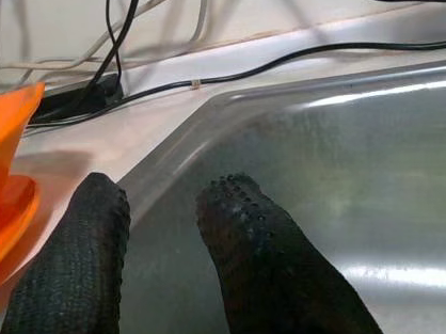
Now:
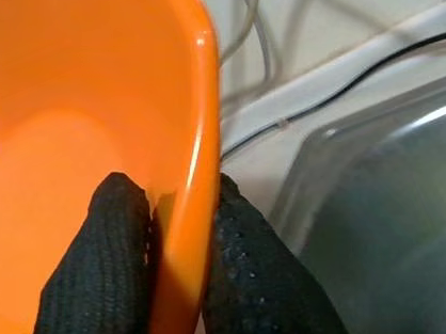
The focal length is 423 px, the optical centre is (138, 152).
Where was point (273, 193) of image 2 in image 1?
[164, 134]
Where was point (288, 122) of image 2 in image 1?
[201, 84]
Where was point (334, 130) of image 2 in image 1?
[239, 96]
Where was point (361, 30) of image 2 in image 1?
[289, 20]
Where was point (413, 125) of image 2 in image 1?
[305, 105]
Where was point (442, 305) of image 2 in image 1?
hidden
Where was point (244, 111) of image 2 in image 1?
[164, 64]
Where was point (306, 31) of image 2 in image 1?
[244, 4]
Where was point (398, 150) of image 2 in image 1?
[286, 123]
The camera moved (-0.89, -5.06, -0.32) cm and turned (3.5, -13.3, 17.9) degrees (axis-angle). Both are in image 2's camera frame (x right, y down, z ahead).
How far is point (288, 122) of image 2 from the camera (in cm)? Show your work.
Match in image 1: (201, 84)
Lens distortion: small
Without the rotation = (201, 84) rotated by (-3.5, 13.3, -17.9) degrees = (282, 74)
Parallax in y = 74 - 122 = -48 px
Pixels from centre = 74 - 152 = -78 px
Depth = (focal length * move down - pixels from centre * move ahead) / parallax = (423 * (-5.06) - (-78) * (-0.32)) / (-48) = (-2140.38 - 24.96) / (-48) = -2165.34 / (-48) = 45.1 cm
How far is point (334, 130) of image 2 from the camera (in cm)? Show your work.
Match in image 1: (239, 96)
Lens distortion: small
Without the rotation = (239, 96) rotated by (-3.5, 13.3, -17.9) degrees = (327, 72)
Parallax in y = 72 - 130 = -58 px
Pixels from centre = 72 - 152 = -80 px
Depth = (focal length * move down - pixels from centre * move ahead) / parallax = (423 * (-5.06) - (-80) * (-0.32)) / (-58) = (-2140.38 - 25.6) / (-58) = -2165.98 / (-58) = 37.3 cm
